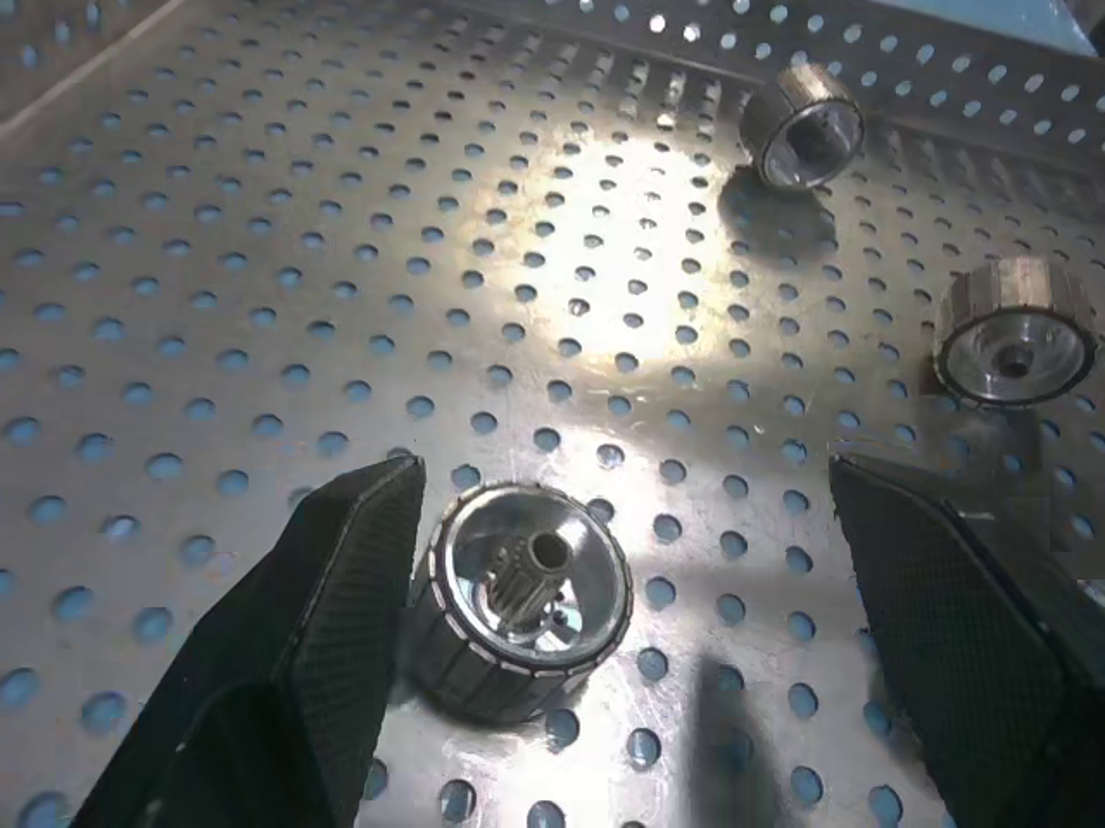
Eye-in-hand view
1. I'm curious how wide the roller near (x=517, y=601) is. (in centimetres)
4.2 centimetres.
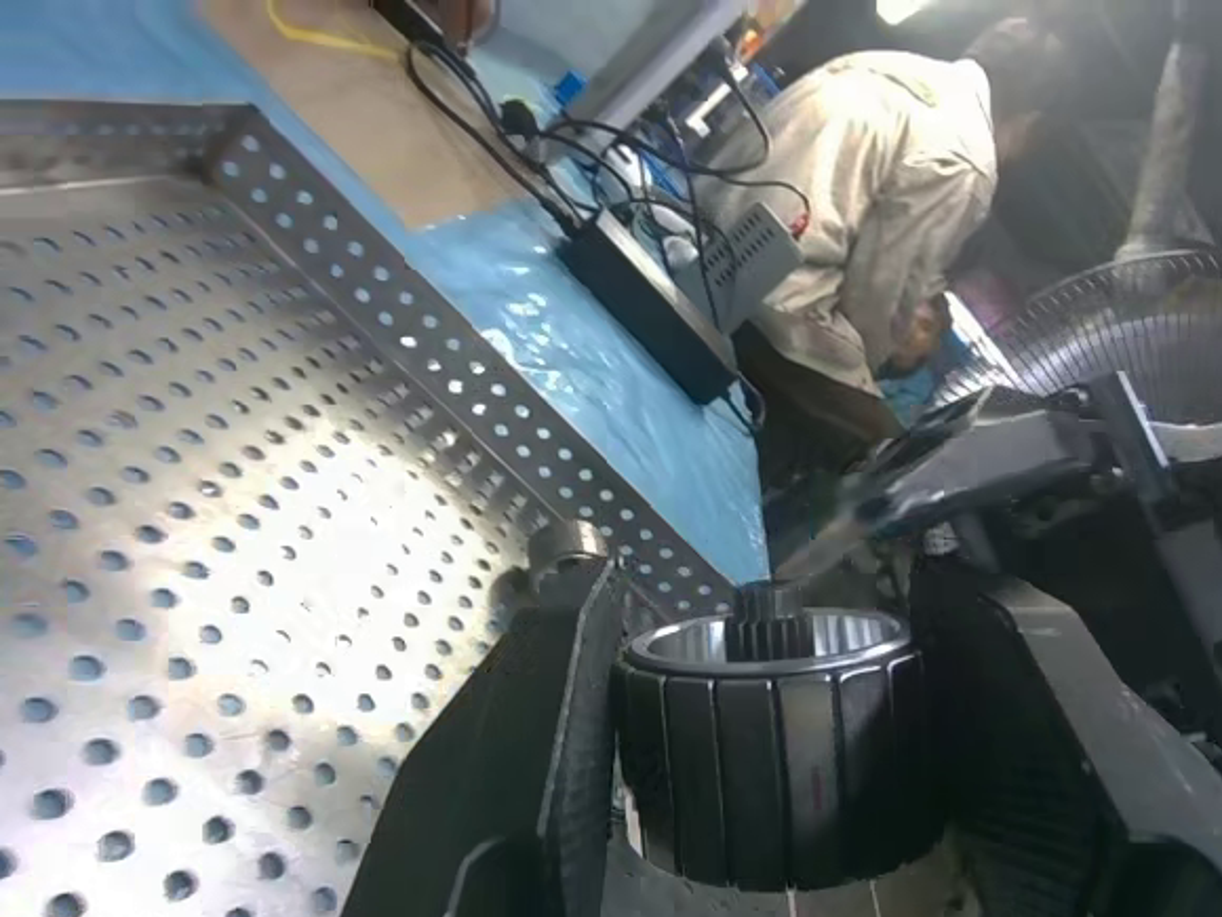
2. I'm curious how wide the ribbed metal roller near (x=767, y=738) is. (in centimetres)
3.4 centimetres.
